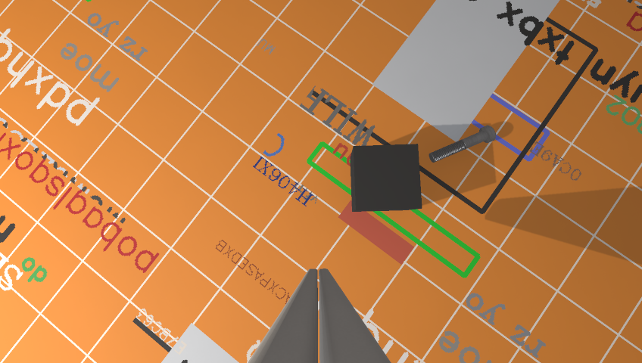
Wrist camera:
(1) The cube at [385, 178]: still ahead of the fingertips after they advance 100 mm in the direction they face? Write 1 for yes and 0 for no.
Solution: 0
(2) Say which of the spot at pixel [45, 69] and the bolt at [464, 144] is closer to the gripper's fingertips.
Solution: bolt at [464, 144]
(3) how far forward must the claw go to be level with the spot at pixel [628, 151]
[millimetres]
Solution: 97
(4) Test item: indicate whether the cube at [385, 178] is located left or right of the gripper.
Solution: right
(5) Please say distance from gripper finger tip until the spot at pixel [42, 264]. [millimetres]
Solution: 231
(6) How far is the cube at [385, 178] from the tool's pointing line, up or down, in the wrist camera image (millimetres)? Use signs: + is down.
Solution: -29
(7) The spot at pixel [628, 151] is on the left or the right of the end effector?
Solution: right
